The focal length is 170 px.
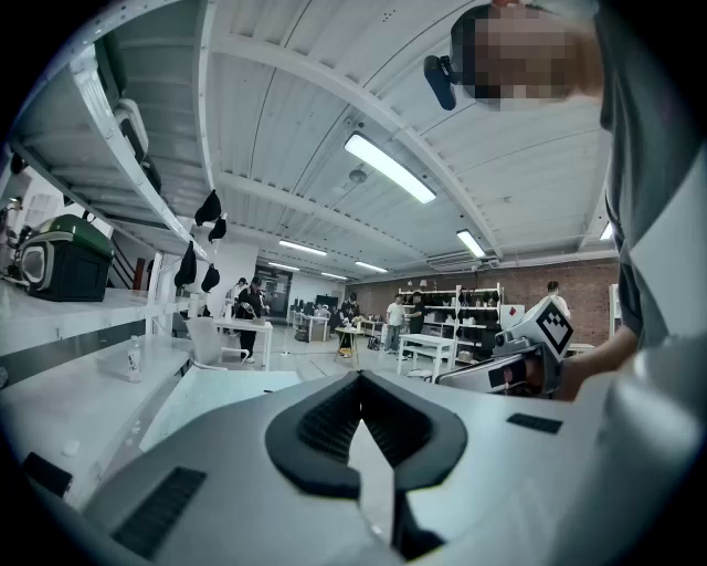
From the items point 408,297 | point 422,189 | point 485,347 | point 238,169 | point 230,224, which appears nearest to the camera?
point 422,189

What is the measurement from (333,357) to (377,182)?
3.564m

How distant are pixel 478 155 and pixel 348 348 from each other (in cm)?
380.8

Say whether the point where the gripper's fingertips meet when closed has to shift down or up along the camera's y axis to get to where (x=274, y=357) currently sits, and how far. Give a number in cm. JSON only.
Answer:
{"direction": "down", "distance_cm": 138.8}

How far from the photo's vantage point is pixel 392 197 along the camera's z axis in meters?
2.382

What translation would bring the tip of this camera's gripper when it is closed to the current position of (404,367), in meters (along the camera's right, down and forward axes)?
(1.030, 1.733, 3.218)

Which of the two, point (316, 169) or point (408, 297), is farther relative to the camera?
point (408, 297)

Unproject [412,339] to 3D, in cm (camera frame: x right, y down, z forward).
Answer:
(93.9, 92.2, 266.3)

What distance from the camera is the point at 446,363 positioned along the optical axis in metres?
3.579

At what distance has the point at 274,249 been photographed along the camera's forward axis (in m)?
4.864

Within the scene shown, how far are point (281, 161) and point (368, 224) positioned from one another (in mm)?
2038

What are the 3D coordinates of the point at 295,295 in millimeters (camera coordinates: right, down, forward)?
(-2000, 329, 5194)

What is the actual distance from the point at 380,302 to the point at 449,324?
7.623 ft

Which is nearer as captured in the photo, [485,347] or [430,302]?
[485,347]

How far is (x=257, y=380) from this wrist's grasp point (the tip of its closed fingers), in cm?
105.0

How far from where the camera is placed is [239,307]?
2.440 meters

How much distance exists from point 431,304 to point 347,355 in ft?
8.671

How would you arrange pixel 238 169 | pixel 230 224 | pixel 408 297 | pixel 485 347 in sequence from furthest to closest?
pixel 408 297 > pixel 230 224 > pixel 485 347 > pixel 238 169

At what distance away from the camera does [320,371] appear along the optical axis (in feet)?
8.910

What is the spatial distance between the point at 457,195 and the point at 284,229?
377.0cm

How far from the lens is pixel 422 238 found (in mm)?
3570

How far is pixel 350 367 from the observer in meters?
3.129

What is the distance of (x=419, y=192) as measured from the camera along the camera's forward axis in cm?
172.3

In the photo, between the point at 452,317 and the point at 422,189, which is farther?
the point at 452,317

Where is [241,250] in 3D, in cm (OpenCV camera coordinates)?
(-368.6, -112.5, 461.0)

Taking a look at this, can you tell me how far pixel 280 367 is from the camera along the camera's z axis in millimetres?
2578

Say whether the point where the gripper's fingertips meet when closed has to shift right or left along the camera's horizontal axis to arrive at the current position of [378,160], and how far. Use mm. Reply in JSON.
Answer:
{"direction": "right", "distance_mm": 195}
